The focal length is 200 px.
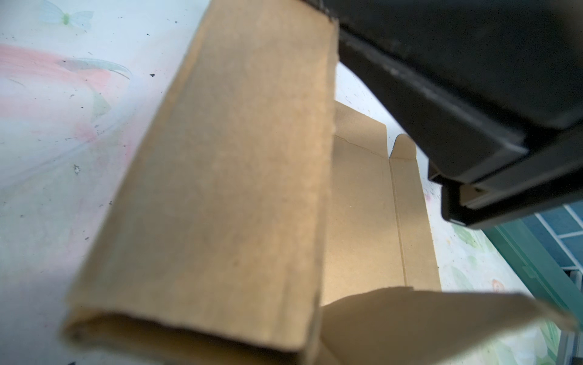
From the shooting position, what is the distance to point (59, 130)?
0.17 metres

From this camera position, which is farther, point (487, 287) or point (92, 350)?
point (487, 287)

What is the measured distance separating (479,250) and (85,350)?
1.532 feet

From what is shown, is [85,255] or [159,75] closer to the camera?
[85,255]

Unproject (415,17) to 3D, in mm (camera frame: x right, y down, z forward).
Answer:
(29, -37, 45)

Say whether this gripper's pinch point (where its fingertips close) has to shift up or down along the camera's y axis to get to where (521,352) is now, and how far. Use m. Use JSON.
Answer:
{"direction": "down", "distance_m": 0.132}

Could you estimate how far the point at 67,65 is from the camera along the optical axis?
192 millimetres

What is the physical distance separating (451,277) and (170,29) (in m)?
0.47

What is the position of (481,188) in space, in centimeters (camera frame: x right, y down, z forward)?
(6.3, -0.3, 6.5)

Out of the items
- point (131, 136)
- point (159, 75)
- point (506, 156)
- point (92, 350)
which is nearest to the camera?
point (506, 156)

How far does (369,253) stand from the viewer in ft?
0.77

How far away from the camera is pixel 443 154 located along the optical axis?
63 millimetres

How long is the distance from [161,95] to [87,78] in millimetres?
60

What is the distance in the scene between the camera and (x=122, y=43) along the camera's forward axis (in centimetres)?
22.5

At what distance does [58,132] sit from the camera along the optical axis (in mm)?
168

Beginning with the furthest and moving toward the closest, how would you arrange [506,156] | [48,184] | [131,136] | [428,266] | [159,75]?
[428,266]
[159,75]
[131,136]
[48,184]
[506,156]

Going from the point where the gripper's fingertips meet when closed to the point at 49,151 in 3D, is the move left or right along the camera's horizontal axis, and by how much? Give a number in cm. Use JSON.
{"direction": "left", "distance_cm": 18.2}

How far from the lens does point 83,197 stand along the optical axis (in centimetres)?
15.6

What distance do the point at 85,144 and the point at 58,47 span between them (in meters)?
0.11

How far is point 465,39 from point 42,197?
0.24 meters

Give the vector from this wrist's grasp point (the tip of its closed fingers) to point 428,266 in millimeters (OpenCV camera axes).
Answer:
(183, 28, 162)

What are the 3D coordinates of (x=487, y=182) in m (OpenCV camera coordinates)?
(0.061, -0.005, 0.061)

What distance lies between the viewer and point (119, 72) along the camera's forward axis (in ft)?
0.69

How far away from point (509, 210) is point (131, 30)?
0.35 metres

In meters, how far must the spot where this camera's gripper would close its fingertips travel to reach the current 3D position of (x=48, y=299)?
0.15

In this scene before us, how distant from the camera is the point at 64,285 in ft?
0.44
